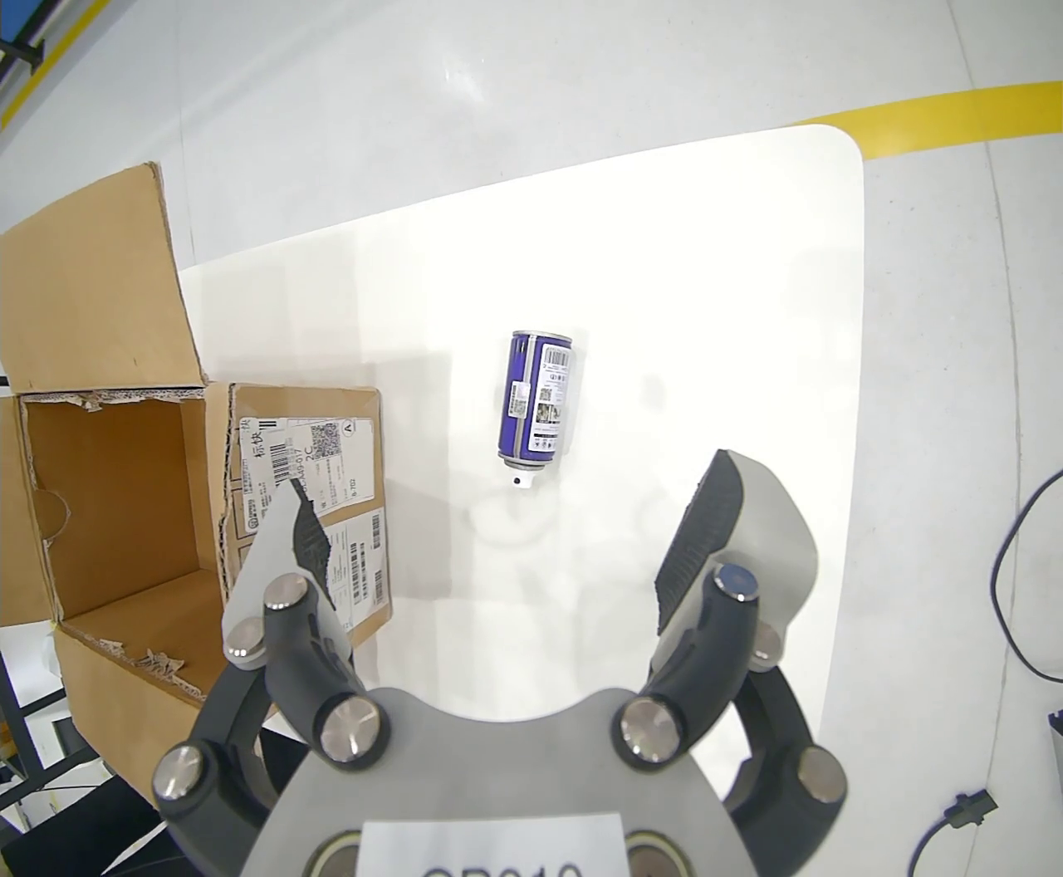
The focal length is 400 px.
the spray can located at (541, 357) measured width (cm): 4.3
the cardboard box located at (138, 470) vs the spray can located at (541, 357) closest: spray can
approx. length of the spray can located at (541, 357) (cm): 11.8
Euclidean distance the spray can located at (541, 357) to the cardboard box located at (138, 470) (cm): 48.4
